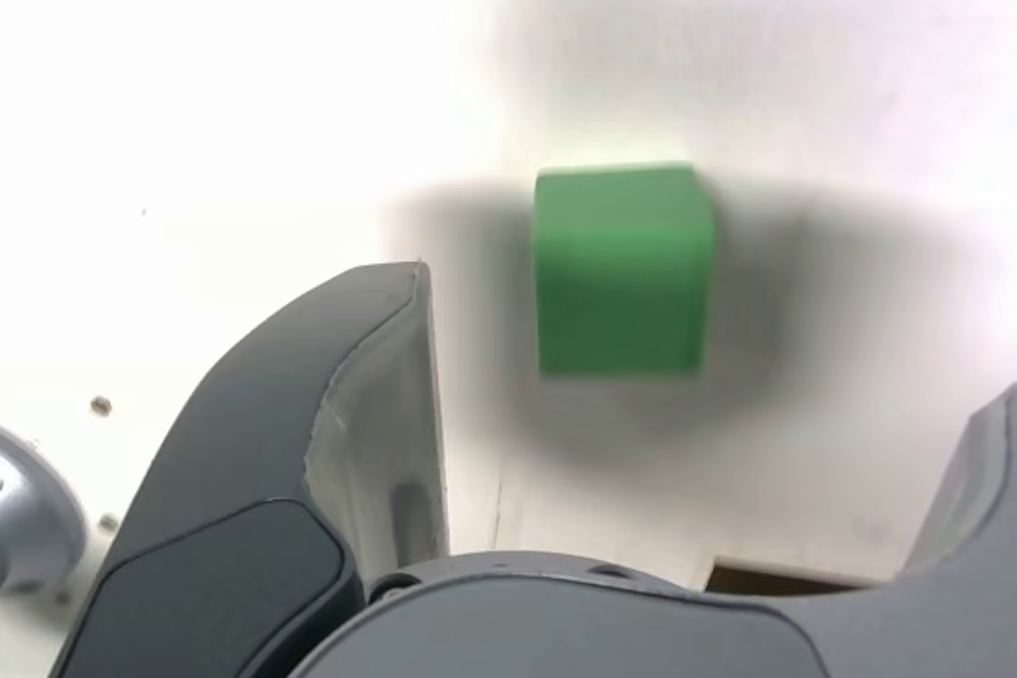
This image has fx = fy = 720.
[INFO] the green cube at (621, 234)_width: 3.9cm
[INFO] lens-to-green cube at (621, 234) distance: 15.8cm
